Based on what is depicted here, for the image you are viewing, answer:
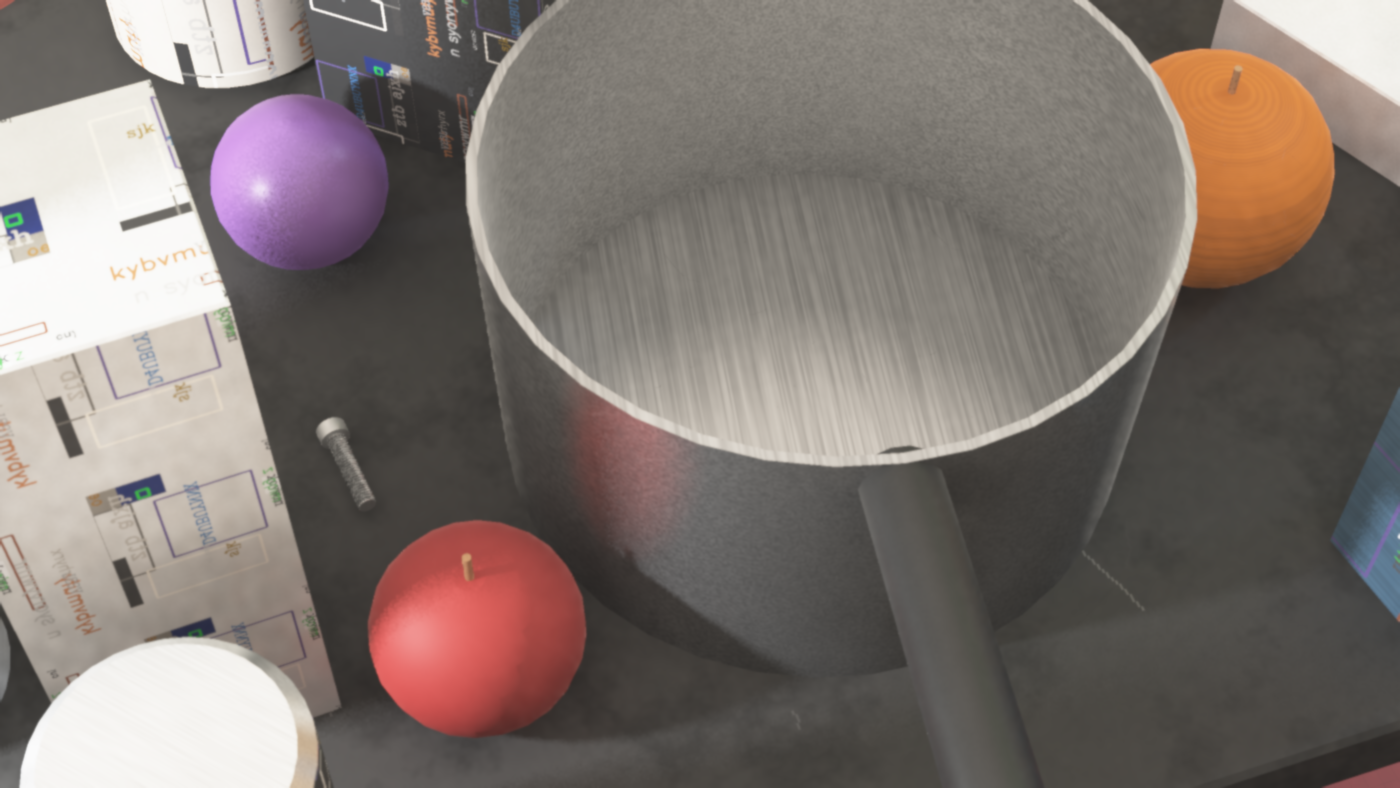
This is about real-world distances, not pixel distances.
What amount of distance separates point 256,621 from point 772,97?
0.825 feet

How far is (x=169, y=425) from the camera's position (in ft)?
1.64

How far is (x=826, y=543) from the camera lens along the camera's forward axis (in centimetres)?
57.1

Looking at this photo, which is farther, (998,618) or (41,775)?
(998,618)

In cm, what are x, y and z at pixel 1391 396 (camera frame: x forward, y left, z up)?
(69.5, -22.0, -0.1)

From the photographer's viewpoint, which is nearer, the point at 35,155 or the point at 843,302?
the point at 35,155

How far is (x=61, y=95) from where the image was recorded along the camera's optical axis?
768 mm

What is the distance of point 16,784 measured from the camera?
0.61m

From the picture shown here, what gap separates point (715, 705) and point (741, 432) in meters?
0.09

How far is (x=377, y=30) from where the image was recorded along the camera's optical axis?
0.71 metres

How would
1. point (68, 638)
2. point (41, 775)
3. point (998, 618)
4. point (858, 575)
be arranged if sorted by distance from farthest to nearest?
1. point (998, 618)
2. point (858, 575)
3. point (68, 638)
4. point (41, 775)

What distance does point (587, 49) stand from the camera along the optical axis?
2.151ft

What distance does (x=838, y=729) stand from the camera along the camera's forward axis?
0.62 metres

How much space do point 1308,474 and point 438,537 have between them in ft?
0.89

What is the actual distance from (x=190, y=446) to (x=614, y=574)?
0.16 meters

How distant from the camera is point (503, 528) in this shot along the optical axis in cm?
60.7

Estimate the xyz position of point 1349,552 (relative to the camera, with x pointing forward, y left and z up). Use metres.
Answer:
(0.655, -0.195, -0.048)
